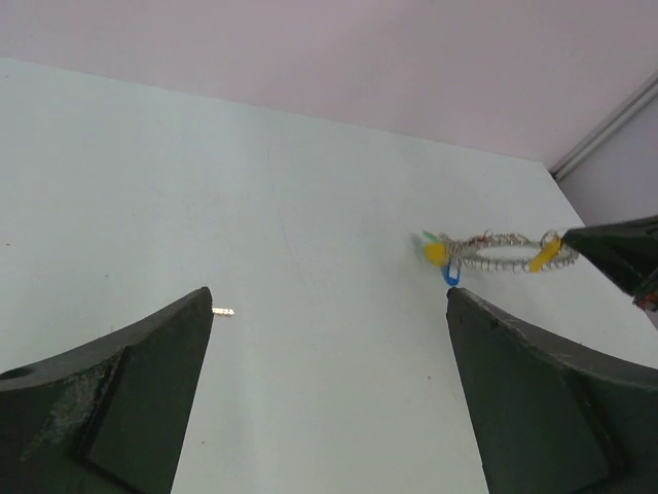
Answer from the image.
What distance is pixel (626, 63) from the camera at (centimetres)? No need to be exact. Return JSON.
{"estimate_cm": 73}
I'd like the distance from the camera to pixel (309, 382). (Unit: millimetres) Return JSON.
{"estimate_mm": 411}
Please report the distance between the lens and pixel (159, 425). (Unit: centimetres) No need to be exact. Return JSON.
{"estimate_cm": 10}
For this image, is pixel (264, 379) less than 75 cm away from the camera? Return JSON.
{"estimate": true}
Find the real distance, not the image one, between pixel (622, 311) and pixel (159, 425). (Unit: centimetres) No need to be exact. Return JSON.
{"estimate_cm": 83}
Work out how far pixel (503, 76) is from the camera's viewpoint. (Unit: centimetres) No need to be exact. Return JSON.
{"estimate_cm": 70}
